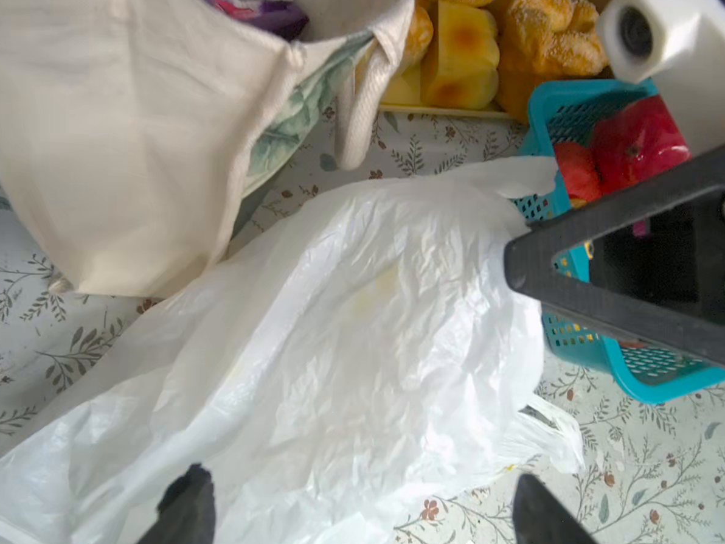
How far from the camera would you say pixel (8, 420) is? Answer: 28.5 cm.
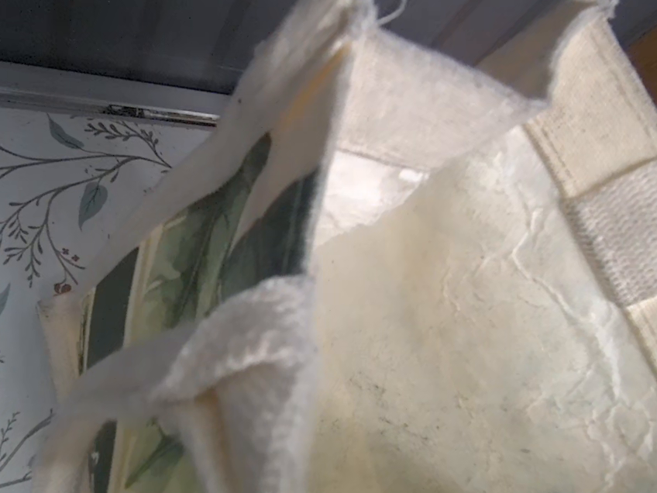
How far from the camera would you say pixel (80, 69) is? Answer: 37.9 cm.
